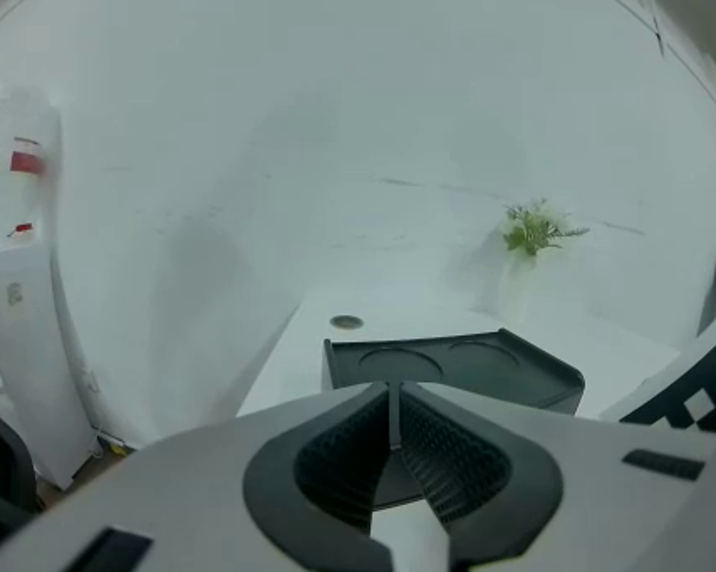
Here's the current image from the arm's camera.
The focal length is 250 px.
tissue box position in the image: no tissue box visible
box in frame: yes
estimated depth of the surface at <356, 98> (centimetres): 49
